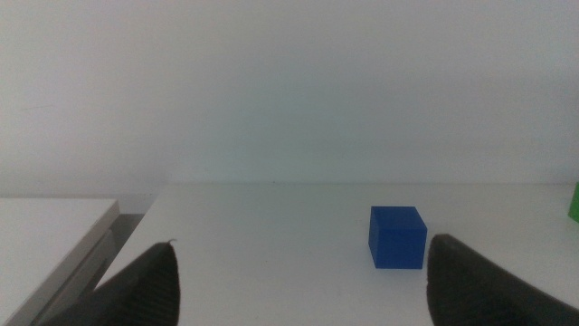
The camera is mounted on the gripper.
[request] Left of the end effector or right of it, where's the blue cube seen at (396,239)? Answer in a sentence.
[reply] Pretty sure it's right.
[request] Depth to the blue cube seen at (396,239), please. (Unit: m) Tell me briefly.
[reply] Depth: 0.435 meters.
